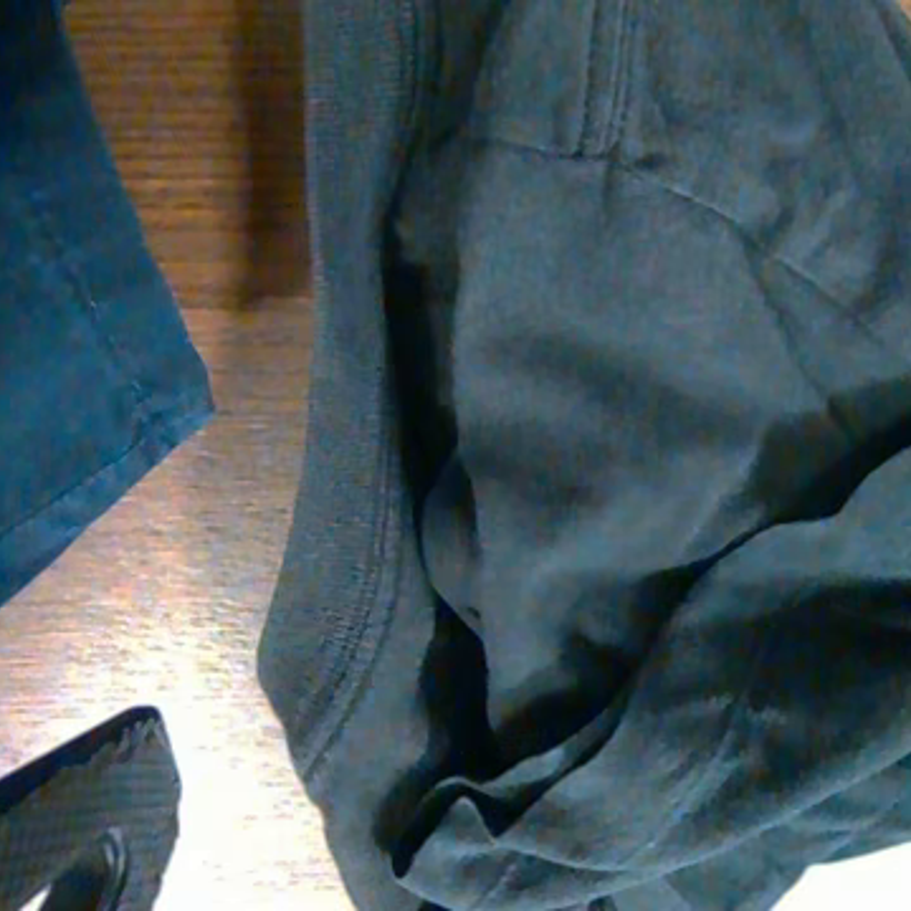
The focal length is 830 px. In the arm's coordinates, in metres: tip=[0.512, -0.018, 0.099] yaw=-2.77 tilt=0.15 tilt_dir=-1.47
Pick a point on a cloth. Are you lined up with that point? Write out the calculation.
Cloth: at (6, 393)
Going straight down, the gripper lands at: (560, 509)
Error right in the picture ~ -0.084 m
Error up in the picture ~ 0.033 m
Picture right, in the arm's axes = (cos(yaw), sin(yaw)) = (cos(-2.77), sin(-2.77)) = (-0.932, -0.363)
Picture up, in the arm's axes = (-sin(yaw), cos(yaw)) = (0.363, -0.932)
Move = error right * picture right + error up * picture up = -0.084 * (-0.932, -0.363) + 0.033 * (0.363, -0.932) = (0.090, 0.000) m
Goal = tip + move = (0.512, -0.018) + (0.090, 0.000) = (0.602, -0.018) m
Distance to move = sqrt(0.090**2 + 0.000**2) = 0.090 m
Lined up (within 0.02 m)? 0.090 >= 0.02, so no
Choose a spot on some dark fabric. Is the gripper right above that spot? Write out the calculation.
Dark fabric: at (783, 482)
Going straight down, the gripper lands at: (560, 509)
Error right in the picture ~ 0.047 m
Error up in the picture ~ 0.003 m
Picture right, in the arm's axes = (cos(yaw), sin(yaw)) = (cos(-2.77), sin(-2.77)) = (-0.932, -0.363)
Picture up, in the arm's axes = (-sin(yaw), cos(yaw)) = (0.363, -0.932)
Move = error right * picture right + error up * picture up = 0.047 * (-0.932, -0.363) + 0.003 * (0.363, -0.932) = (-0.043, -0.020) m
Goal = tip + move = (0.512, -0.018) + (-0.043, -0.020) = (0.469, -0.038) m
Distance to move = sqrt((-0.043)**2 + (-0.020)**2) = 0.047 m
Lined up (within 0.02 m)? 0.047 >= 0.02, so no
